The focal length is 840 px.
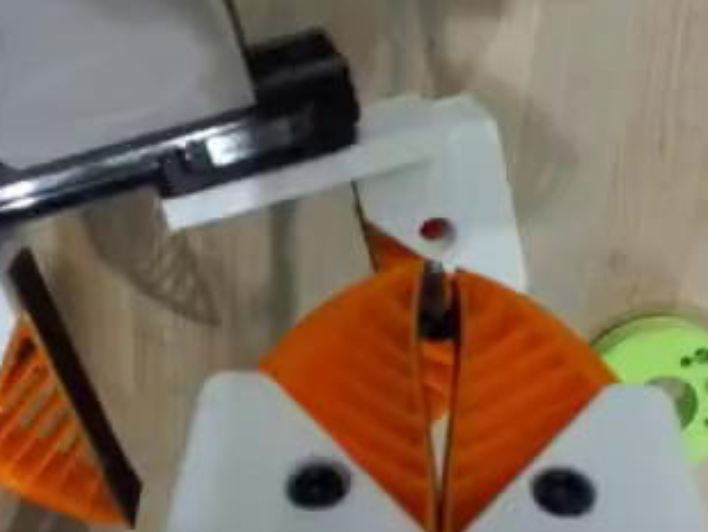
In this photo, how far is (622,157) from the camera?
39.5 centimetres

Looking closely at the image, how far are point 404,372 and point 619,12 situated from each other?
267 mm

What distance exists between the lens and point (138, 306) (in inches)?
16.88

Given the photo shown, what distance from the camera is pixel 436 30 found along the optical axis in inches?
14.79

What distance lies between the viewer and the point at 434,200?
0.223m

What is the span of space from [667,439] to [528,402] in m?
0.027

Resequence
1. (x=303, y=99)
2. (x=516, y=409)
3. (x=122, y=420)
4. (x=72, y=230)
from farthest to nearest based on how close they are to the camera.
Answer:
1. (x=122, y=420)
2. (x=72, y=230)
3. (x=303, y=99)
4. (x=516, y=409)

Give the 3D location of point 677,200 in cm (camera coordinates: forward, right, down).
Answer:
(40.2, 15.9, -3.2)

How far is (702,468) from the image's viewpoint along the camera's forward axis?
1.516 feet

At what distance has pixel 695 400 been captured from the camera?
0.423m

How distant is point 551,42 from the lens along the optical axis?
0.376 m

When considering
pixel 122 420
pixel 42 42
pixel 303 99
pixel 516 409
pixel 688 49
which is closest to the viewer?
pixel 42 42

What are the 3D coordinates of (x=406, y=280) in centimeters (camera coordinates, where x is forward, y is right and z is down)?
(18.5, 1.2, 0.3)

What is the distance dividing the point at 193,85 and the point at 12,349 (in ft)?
0.330

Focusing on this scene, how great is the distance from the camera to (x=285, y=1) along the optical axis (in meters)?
0.373

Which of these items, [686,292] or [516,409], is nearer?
[516,409]

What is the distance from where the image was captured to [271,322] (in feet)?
1.416

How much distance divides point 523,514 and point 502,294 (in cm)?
5.8

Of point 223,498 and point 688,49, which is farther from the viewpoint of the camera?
point 688,49

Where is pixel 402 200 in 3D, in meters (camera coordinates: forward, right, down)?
(0.222, 0.013, -0.017)

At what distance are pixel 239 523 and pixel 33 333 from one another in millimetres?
119

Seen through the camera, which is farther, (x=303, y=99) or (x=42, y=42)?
(x=303, y=99)

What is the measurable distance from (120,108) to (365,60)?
8.81 inches
